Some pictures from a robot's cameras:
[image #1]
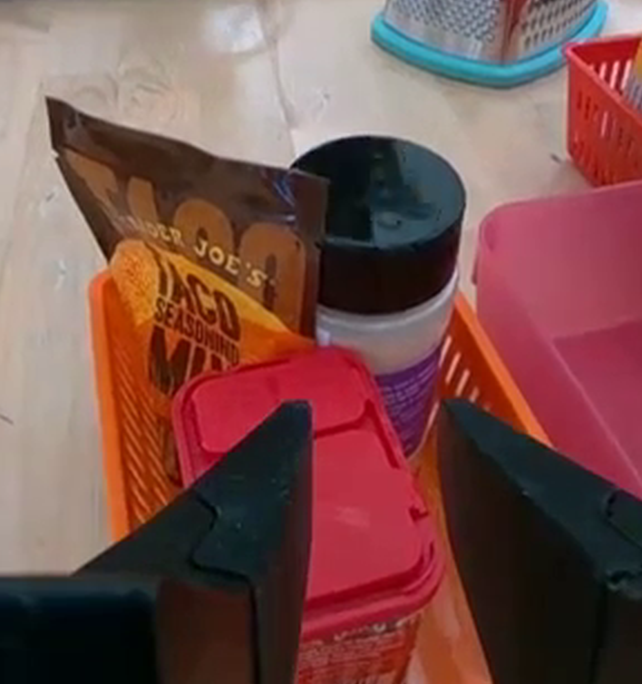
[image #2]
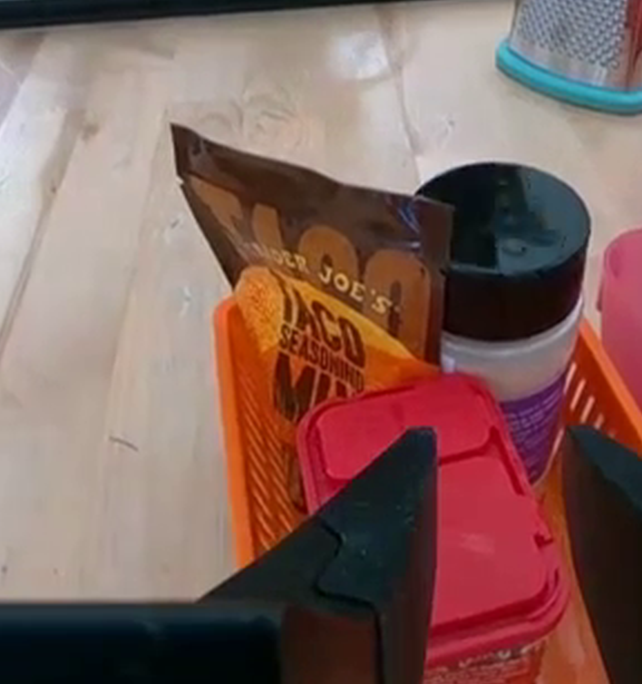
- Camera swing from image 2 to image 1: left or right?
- right
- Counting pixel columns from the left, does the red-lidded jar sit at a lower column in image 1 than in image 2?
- yes
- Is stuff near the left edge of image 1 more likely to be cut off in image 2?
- no
